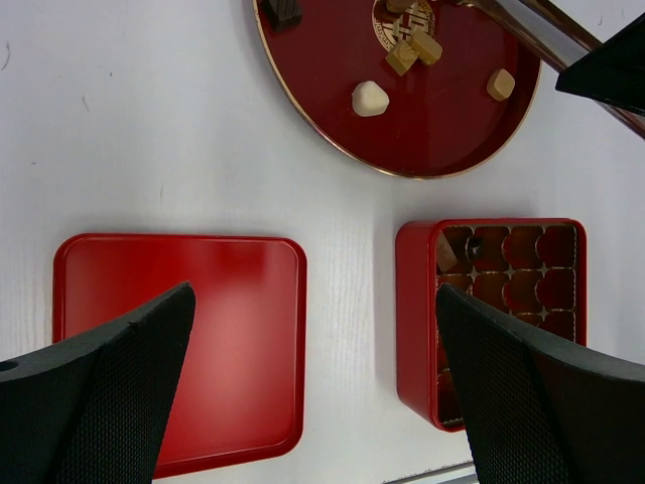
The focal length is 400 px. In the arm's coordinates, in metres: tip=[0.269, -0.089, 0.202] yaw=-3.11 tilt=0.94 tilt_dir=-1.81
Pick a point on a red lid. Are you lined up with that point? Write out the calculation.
Red lid: pixel (236, 413)
Going straight down, the gripper lands at: (238, 270)
Gap right in the image ≈ -0.002 m
Gap up in the image ≈ -0.119 m
Image right, in the arm's axes = (cos(yaw), sin(yaw)) = (cos(-3.11), sin(-3.11)) = (-1.000, -0.032)
Image up, in the arm's axes = (-sin(yaw), cos(yaw)) = (0.032, -1.000)
Move = gap right × image right + gap up × image up = -0.002 × (-1.000, -0.032) + (-0.119) × (0.032, -1.000) = (-0.002, 0.119) m
Target = tip + move = (0.269, -0.089) + (-0.002, 0.119) = (0.267, 0.030) m
Distance to move = √((-0.002)² + 0.119²) = 0.119 m
Lined up (within 0.02 m)? 0.119 ≥ 0.02, so no
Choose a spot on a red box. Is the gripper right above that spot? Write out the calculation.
Red box: pixel (527, 269)
Going straight down, the gripper lands at: (238, 270)
Gap right in the image ≈ 0.265 m
Gap up in the image ≈ -0.002 m
Image right, in the arm's axes = (cos(yaw), sin(yaw)) = (cos(-3.11), sin(-3.11)) = (-1.000, -0.032)
Image up, in the arm's axes = (-sin(yaw), cos(yaw)) = (0.032, -1.000)
Move = gap right × image right + gap up × image up = 0.265 × (-1.000, -0.032) + (-0.002) × (0.032, -1.000) = (-0.265, -0.006) m
Target = tip + move = (0.269, -0.089) + (-0.265, -0.006) = (0.004, -0.095) m
Distance to move = √((-0.265)² + (-0.006)²) = 0.265 m
Lined up (within 0.02 m)? 0.265 ≥ 0.02, so no
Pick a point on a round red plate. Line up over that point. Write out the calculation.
Round red plate: pixel (441, 125)
Going straight down, the gripper lands at: (238, 270)
Gap right in the image ≈ 0.194 m
Gap up in the image ≈ 0.138 m
Image right, in the arm's axes = (cos(yaw), sin(yaw)) = (cos(-3.11), sin(-3.11)) = (-1.000, -0.032)
Image up, in the arm's axes = (-sin(yaw), cos(yaw)) = (0.032, -1.000)
Move = gap right × image right + gap up × image up = 0.194 × (-1.000, -0.032) + 0.138 × (0.032, -1.000) = (-0.190, -0.144) m
Target = tip + move = (0.269, -0.089) + (-0.190, -0.144) = (0.079, -0.233) m
Distance to move = √((-0.190)² + (-0.144)²) = 0.238 m
Lined up to begin with (within 0.02 m)? 0.238 ≥ 0.02, so no
